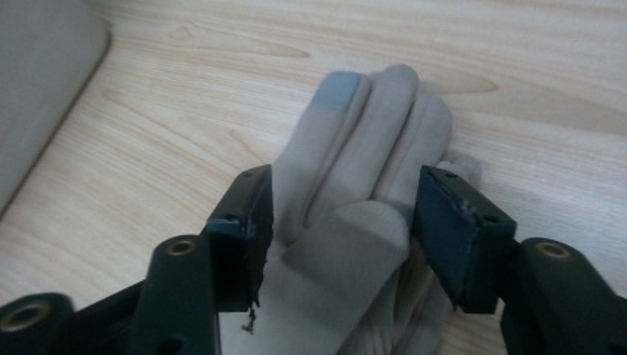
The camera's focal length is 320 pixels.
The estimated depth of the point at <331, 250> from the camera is ninety-one millimetres.
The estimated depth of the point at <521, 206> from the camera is one hundred twenty-eight millimetres.
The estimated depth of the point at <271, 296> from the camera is ninety millimetres.
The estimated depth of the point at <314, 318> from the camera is eighty-five millimetres.
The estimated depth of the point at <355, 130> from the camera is one hundred twenty-one millimetres.
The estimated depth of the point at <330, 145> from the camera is one hundred sixteen millimetres.
